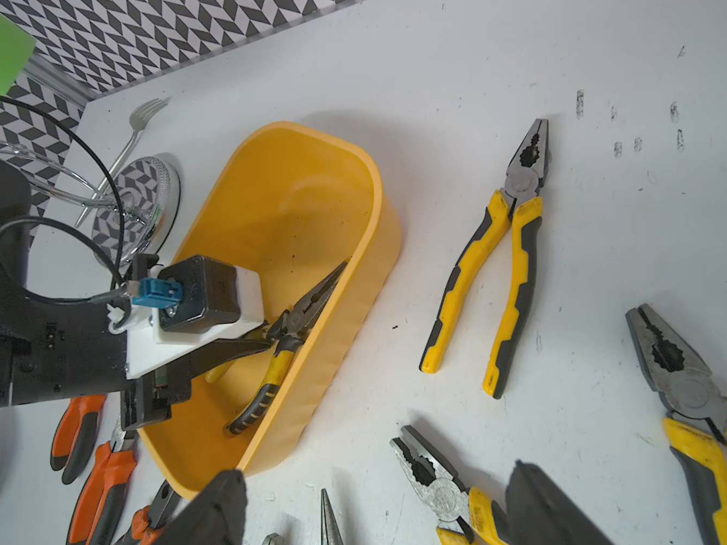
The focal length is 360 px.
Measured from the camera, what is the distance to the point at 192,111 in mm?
486

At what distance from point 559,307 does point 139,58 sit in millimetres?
658

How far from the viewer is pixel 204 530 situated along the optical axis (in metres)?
0.071

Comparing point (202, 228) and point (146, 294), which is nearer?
point (146, 294)

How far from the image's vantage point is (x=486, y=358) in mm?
248

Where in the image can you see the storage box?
[370, 186]

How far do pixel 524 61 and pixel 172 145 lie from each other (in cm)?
43.3

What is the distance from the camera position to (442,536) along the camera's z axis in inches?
8.44

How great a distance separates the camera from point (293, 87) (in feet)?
1.350

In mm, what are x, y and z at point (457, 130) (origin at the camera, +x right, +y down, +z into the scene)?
(78, -111, 308)

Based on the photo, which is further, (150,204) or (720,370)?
(150,204)

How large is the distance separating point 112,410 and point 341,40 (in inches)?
17.72

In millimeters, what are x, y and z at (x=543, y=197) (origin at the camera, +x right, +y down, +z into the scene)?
(126, -50, 264)

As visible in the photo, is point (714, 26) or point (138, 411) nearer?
point (138, 411)

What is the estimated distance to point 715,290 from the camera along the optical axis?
0.695 feet

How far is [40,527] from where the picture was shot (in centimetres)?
36.7

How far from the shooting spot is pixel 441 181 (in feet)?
0.981

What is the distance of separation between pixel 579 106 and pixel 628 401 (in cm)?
19.0
